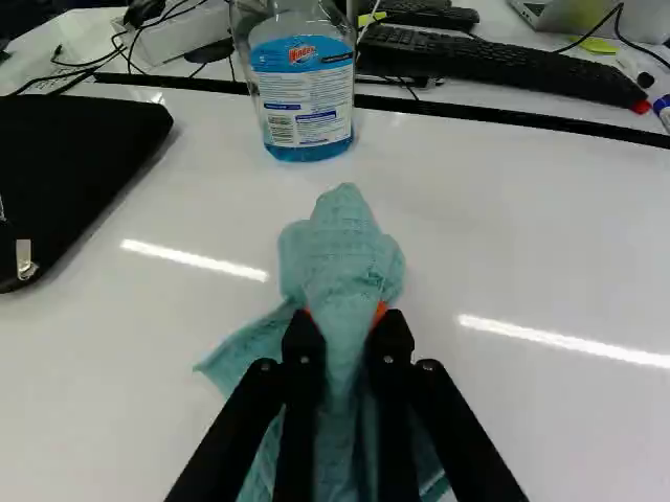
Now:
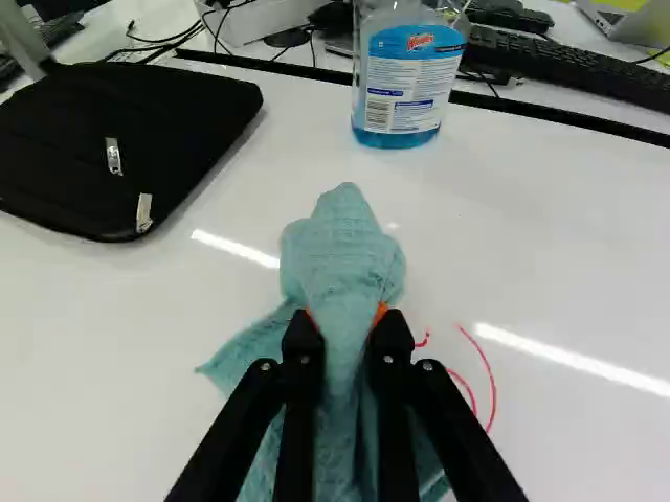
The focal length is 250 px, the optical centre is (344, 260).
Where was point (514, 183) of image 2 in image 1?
[428, 187]
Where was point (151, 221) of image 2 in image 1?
[35, 265]
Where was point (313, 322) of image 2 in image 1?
moved
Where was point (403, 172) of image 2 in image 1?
[317, 185]
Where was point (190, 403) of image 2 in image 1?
[70, 463]
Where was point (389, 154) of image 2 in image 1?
[310, 166]
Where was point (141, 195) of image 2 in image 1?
[18, 241]
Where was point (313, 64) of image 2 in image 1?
[232, 77]
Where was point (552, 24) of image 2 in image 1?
[477, 20]
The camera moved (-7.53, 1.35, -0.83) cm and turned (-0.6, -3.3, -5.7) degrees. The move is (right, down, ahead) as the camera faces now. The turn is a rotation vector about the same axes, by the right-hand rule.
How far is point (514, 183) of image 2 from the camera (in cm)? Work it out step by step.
Same point in image 1: (428, 187)
Lens distortion: small
Corrected for the turn = (428, 187) rotated by (0.6, 3.3, 5.7) degrees = (452, 192)
Shift in x = 452 − 514 = -62 px
Pixels from centre = 452 − 344 = 108 px
Depth = (focal length × move right − pixels from centre × move ahead) ÷ shift = (250 × (-7.53) − 108 × (-0.83)) ÷ (-62) = (-1882.5 − (-89.64)) ÷ (-62) = -1792.86 ÷ (-62) = 28.9 cm
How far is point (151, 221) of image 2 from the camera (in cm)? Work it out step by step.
Same point in image 1: (35, 265)
Lens distortion: too large to triangulate
Depth by eye ≈ 23.1 cm
